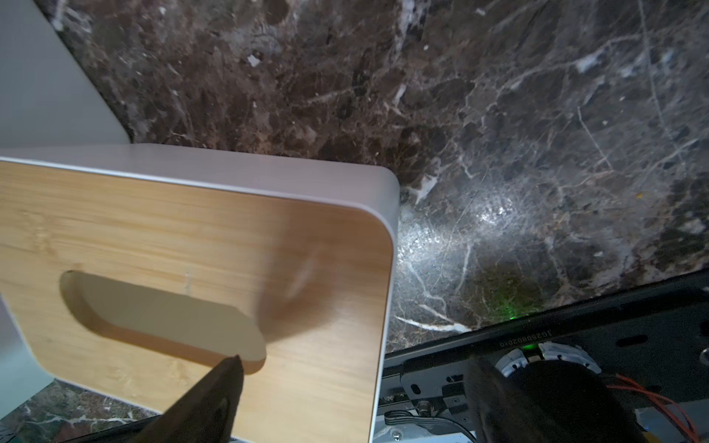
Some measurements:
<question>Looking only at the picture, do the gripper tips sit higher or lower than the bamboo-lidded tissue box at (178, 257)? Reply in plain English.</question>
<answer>In the picture, the gripper tips appear lower than the bamboo-lidded tissue box at (178, 257).</answer>
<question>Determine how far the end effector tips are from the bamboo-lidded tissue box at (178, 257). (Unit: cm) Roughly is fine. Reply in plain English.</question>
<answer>Around 9 cm, I'd say.</answer>
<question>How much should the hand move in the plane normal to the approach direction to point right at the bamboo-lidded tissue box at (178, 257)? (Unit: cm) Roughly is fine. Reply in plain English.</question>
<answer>Shift 8 cm to the left and 3 cm up.</answer>
